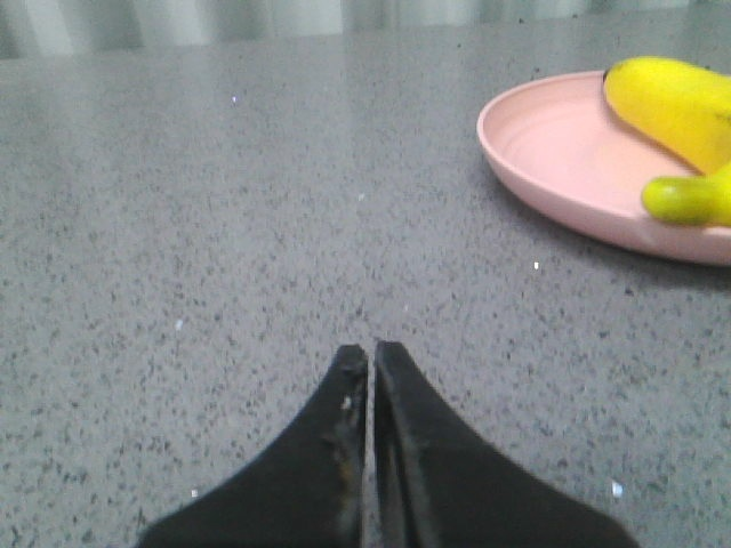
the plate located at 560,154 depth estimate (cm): 32
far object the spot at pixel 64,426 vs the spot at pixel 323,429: spot at pixel 64,426
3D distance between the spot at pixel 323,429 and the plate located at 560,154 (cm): 28
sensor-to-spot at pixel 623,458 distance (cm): 16
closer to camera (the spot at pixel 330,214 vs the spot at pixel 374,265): spot at pixel 374,265
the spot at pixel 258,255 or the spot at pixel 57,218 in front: spot at pixel 258,255
